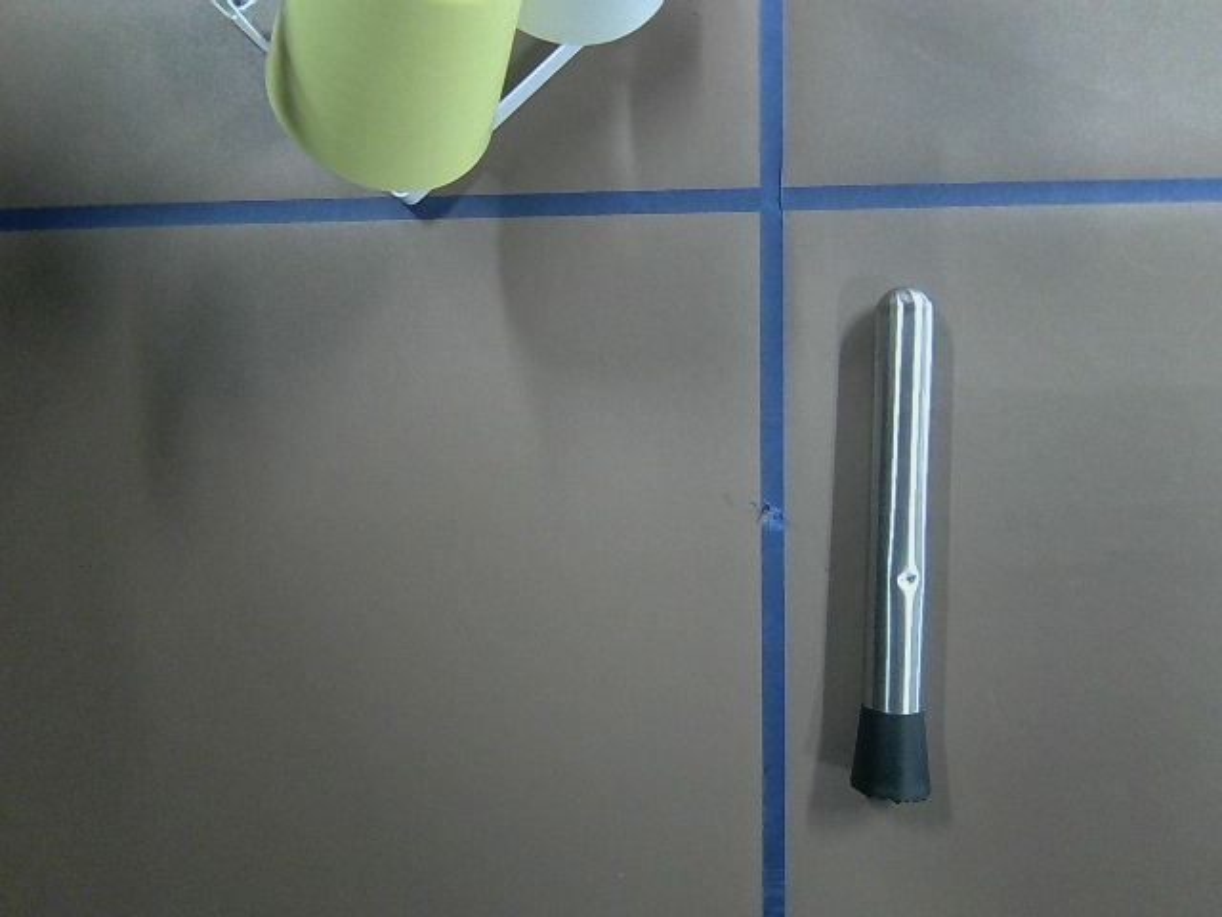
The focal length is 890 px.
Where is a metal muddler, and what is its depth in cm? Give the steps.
Location: (892, 755)
Edges: (890, 799), (895, 291)
Span in the image = sqrt((895 - 890)**2 + (799 - 291)**2) = 508 px
Real span ~ 20.5 cm
Distance = focal length * real span / span in the image = 890 * 20.5 / 508 = 35.9 cm
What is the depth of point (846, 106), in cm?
37.2
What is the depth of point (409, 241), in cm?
38.2
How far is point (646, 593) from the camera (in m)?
0.38
